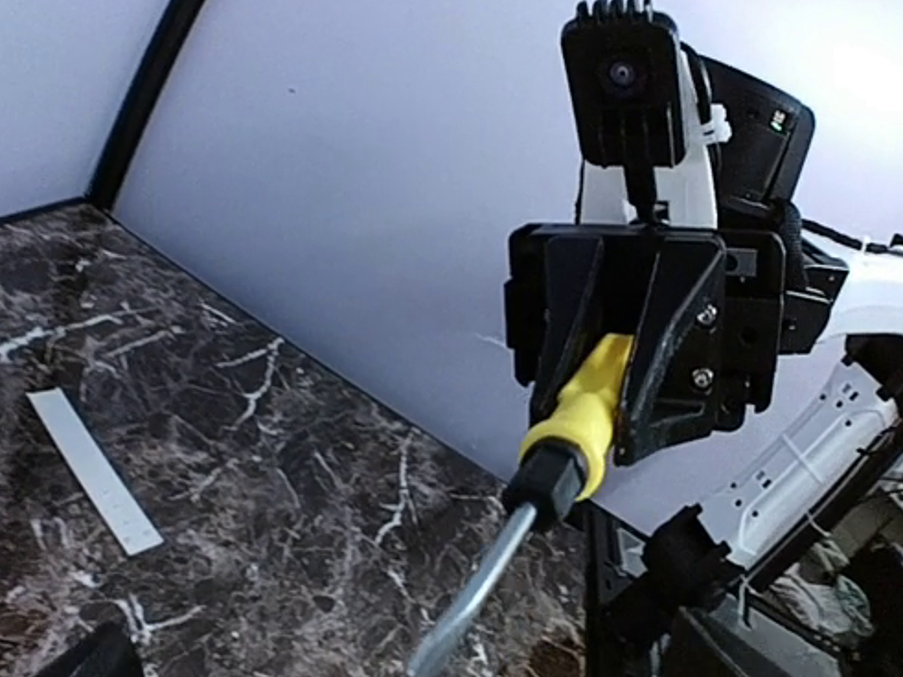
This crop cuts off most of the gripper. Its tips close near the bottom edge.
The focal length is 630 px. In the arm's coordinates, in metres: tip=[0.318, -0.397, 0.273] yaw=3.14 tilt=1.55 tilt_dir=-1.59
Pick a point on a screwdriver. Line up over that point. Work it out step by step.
Screwdriver: pixel (563, 447)
Going straight down, the gripper lands at: (406, 661)
Error right in the image ~ 0.022 m
Error up in the image ~ 0.039 m
Image right, in the arm's axes = (cos(yaw), sin(yaw)) = (cos(3.14), sin(3.14)) = (-1.000, 0.002)
Image up, in the arm's axes = (-sin(yaw), cos(yaw)) = (-0.002, -1.000)
Move = error right * image right + error up * image up = 0.022 * (-1.000, 0.002) + 0.039 * (-0.002, -1.000) = (-0.022, -0.039) m
New position = tip + move = (0.318, -0.397) + (-0.022, -0.039) = (0.296, -0.436) m
Length of the move = sqrt((-0.022)**2 + (-0.039)**2) = 0.045 m
Already lined up (within 0.02 m)? 0.045 >= 0.02, so no
